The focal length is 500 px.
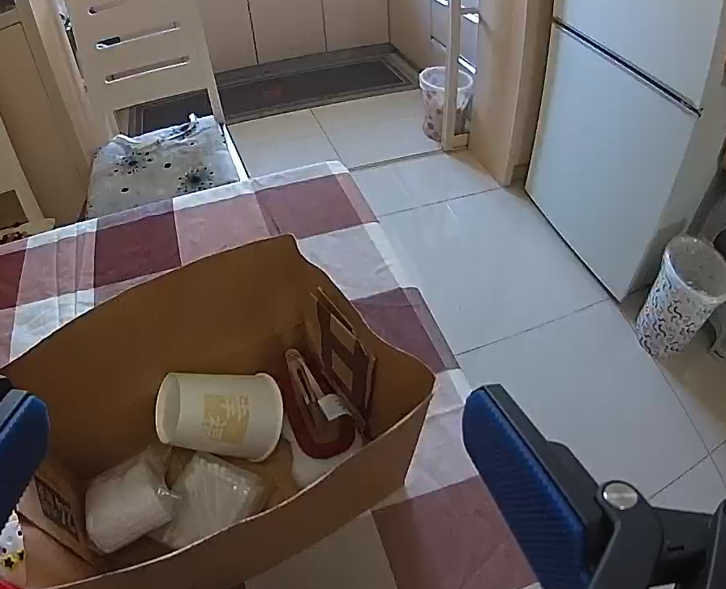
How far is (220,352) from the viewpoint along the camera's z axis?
370 millimetres

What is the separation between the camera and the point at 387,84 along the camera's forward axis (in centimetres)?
236.6

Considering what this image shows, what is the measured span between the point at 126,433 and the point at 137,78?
3.939 feet

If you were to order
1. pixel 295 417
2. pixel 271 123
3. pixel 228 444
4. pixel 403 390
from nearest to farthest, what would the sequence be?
pixel 403 390 → pixel 228 444 → pixel 295 417 → pixel 271 123

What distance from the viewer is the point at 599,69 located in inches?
46.39

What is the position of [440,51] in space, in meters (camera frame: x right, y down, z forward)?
(0.406, -1.108, 2.117)

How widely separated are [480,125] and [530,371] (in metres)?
0.992

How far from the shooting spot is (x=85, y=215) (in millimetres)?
1058

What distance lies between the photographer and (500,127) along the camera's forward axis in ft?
5.573

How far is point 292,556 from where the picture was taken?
0.338 m

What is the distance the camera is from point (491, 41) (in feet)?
5.051

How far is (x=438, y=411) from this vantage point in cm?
42.3

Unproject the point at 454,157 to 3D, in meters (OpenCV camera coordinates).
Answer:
(0.381, -0.536, 1.934)

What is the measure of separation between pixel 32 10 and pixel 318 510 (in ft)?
3.979

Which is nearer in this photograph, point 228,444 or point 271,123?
point 228,444

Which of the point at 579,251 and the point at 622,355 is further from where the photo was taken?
the point at 579,251

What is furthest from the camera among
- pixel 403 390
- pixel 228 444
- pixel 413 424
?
pixel 228 444

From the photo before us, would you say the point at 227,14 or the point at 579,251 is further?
the point at 227,14

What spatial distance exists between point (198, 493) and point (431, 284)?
1.228 meters

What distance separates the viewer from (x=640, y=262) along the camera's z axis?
50.99 inches

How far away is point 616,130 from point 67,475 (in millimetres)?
1422

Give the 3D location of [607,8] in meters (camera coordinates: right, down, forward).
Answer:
(0.691, -0.711, 1.048)

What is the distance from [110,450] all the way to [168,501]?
0.306ft
